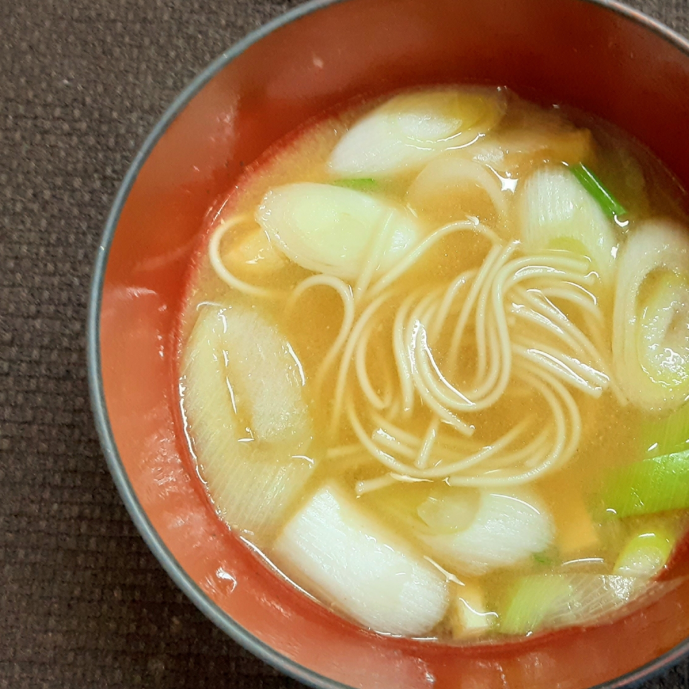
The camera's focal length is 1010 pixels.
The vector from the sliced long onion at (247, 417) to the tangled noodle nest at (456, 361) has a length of 3.8 cm.
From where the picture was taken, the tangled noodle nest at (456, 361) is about 18.0 cm away.
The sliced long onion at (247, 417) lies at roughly 17.6 cm from the camera.
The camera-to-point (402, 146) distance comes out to 18.4 cm.
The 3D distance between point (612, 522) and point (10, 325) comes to 11.4 cm.
